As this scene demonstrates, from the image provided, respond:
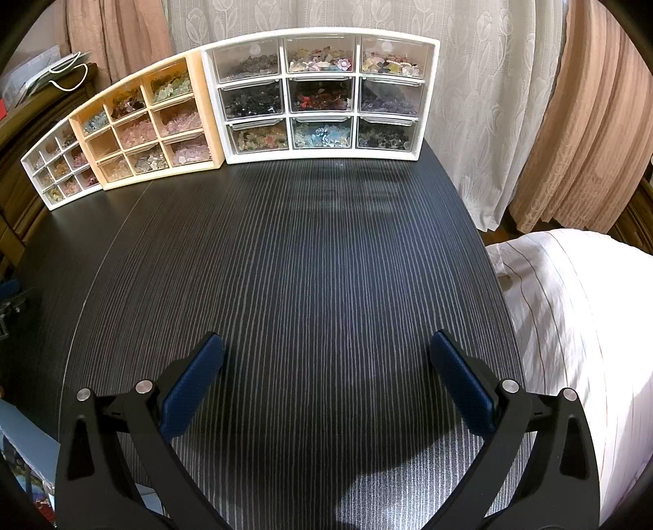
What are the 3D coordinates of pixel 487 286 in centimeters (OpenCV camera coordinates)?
(9.9, 1.4, 13.2)

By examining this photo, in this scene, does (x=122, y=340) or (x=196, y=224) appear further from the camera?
(x=196, y=224)

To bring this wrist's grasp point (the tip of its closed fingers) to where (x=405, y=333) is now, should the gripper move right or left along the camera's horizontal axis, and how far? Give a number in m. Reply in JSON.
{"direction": "right", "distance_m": 0.038}

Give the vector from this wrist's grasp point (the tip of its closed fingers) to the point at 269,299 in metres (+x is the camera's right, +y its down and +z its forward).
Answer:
(-0.031, -0.017, 0.002)

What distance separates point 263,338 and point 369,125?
0.185m

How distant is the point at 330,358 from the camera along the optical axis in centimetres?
11.2

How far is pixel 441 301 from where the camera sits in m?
0.128

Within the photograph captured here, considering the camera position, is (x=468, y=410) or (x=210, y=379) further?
(x=210, y=379)

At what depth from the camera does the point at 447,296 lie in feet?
0.426

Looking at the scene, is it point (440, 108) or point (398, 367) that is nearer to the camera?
point (398, 367)

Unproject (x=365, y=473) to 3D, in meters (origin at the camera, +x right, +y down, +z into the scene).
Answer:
(0.017, 0.090, 0.078)

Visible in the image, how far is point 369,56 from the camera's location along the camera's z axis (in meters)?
0.141

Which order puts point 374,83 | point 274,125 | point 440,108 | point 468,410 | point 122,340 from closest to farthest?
1. point 468,410
2. point 122,340
3. point 374,83
4. point 274,125
5. point 440,108

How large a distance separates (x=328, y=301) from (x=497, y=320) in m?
0.100

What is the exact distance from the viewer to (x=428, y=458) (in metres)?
0.080

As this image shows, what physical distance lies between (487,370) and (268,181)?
7.61 inches

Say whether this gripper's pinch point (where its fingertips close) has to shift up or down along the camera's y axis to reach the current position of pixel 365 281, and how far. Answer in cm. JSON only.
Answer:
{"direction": "up", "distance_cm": 2.6}

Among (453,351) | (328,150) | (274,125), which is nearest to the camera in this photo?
(453,351)

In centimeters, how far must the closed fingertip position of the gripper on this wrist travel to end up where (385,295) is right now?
3.6

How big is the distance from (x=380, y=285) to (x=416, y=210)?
72 millimetres

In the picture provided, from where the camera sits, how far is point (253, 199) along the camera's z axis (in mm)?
180

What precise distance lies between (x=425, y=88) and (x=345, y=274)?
0.534 feet

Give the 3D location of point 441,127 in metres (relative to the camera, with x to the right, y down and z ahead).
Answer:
(0.371, -0.439, 0.665)

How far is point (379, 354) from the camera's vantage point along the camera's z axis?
11.2 centimetres

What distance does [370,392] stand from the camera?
0.333 feet

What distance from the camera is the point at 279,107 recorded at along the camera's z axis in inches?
6.91

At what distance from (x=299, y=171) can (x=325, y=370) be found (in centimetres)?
15.9
